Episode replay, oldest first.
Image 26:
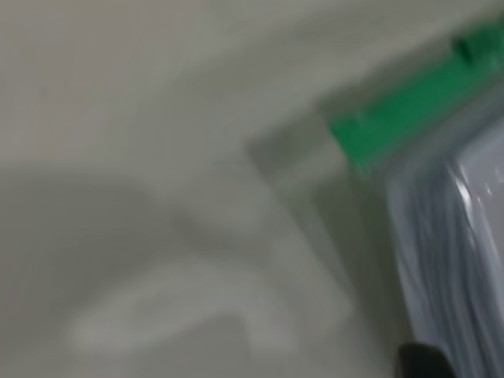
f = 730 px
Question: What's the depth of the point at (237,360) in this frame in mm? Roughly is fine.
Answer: Looks like 184 millimetres.

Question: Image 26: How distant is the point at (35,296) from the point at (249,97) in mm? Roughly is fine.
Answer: Best guess: 75 millimetres.

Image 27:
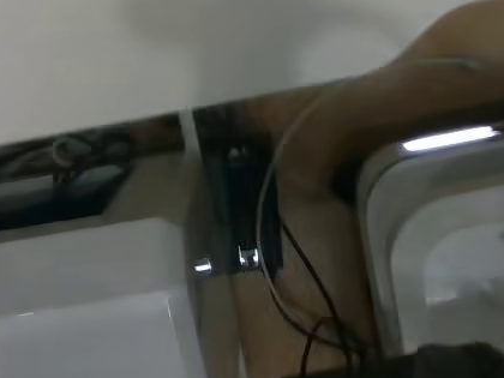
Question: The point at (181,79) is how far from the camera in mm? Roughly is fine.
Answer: Looks like 396 millimetres.

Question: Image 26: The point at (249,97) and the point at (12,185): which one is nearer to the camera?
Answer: Looks like the point at (12,185).

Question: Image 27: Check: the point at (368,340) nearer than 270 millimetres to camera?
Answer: no

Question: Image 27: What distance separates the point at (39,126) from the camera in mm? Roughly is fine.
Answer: 403 millimetres or so.

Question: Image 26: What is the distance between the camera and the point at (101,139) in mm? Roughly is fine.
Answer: 181 millimetres.

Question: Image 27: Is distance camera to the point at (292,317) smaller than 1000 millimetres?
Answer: yes

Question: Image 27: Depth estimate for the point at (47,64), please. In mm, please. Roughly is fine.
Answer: I'd estimate 394 millimetres.

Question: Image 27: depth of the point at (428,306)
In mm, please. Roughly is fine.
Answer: 426 millimetres, roughly.

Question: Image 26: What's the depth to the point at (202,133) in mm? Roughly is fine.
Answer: I'd say 191 millimetres.

